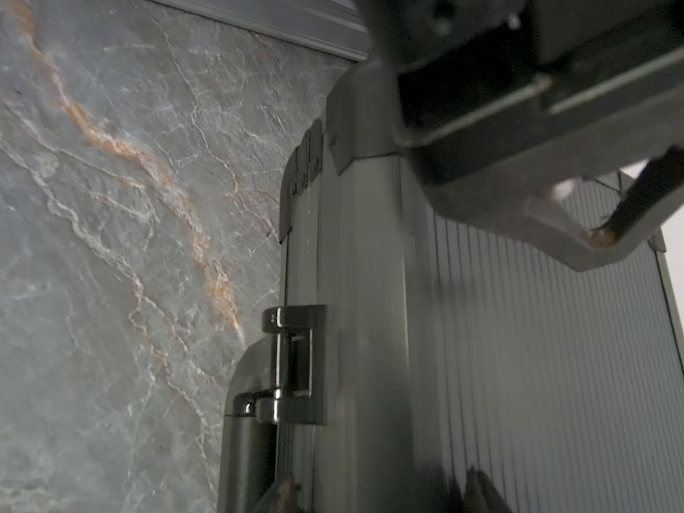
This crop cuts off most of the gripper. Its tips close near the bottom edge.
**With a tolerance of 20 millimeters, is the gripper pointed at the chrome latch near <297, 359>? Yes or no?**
no

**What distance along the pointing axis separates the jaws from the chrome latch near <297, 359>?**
32 millimeters

